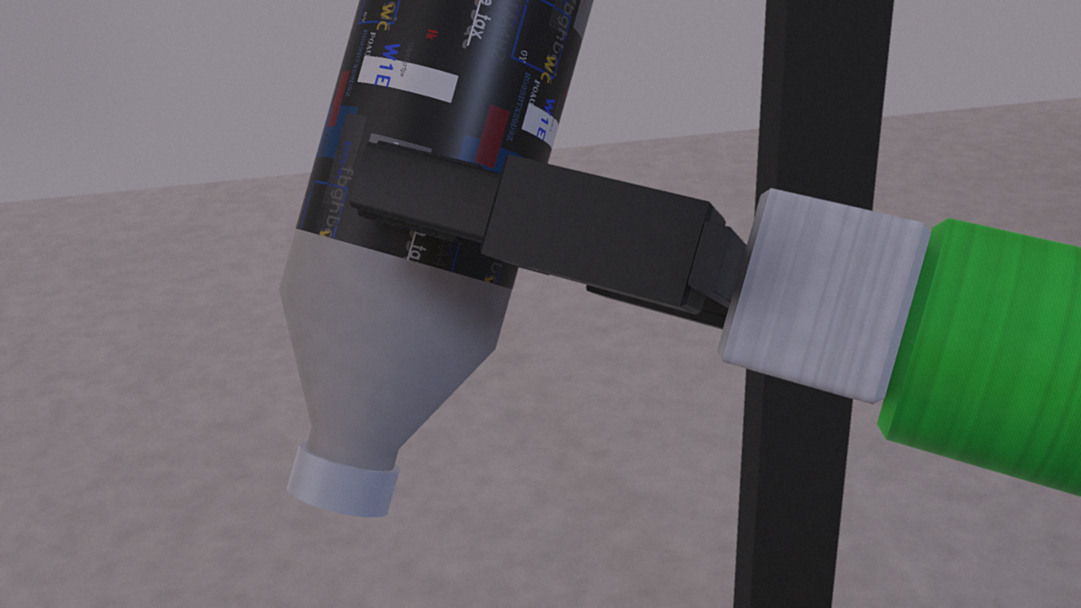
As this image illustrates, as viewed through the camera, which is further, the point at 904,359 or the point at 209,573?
the point at 209,573

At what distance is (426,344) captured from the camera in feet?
0.906

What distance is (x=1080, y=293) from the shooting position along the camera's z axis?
8.89 inches

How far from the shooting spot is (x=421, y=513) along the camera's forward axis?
200.1 centimetres

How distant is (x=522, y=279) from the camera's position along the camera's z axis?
3.035 meters

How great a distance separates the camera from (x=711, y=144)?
4.267 metres

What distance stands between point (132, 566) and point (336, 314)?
5.938ft

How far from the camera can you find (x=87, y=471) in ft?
7.131

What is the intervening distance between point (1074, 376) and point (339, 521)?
187.5 cm

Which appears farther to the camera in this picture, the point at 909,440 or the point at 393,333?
the point at 393,333

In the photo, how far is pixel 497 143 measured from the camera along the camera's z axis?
0.277 m

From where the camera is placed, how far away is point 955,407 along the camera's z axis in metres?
0.232

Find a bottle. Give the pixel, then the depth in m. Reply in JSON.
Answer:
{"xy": [395, 285], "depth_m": 0.271}

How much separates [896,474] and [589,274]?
6.551ft

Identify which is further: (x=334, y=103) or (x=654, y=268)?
(x=334, y=103)

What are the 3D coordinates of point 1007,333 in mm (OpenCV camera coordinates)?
(101, 6, 226)

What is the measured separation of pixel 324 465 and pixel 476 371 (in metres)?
2.238

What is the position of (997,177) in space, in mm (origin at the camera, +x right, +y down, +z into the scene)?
(1646, -454, 3753)
